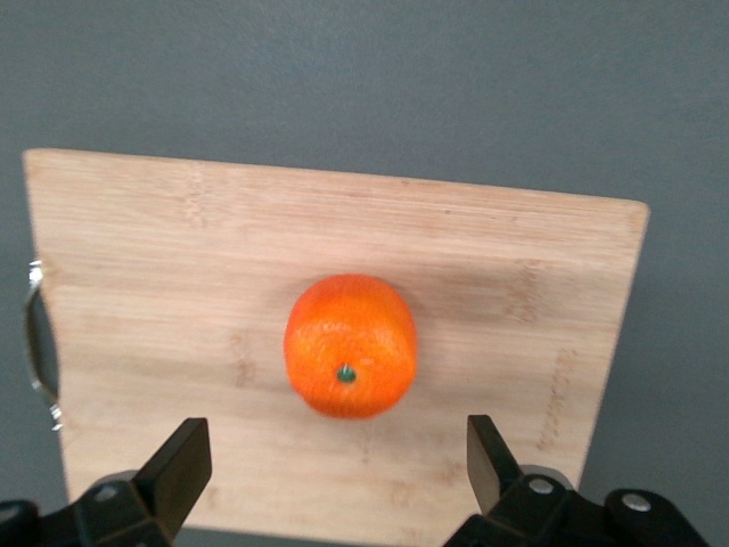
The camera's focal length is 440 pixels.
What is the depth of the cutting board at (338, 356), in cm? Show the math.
Physical size ≈ 32.6 cm
Opposite edges: (53, 334), (606, 378)
Size in the image = √((606 − 53)² + (378 − 334)²) = 555 px
Distance = focal length × physical size / size in the image = 440 × 32.6 / 555 = 25.8 cm
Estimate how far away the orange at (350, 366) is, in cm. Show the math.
Physical size ≈ 6.9 cm
Opposite edges: (350, 274), (350, 417)
Size in the image = 417 − 274 = 143 px
Distance = focal length × physical size / size in the image = 440 × 6.9 / 143 = 21.2 cm
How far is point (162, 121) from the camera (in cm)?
23.6
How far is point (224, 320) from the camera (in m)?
0.253
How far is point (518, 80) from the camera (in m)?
0.225
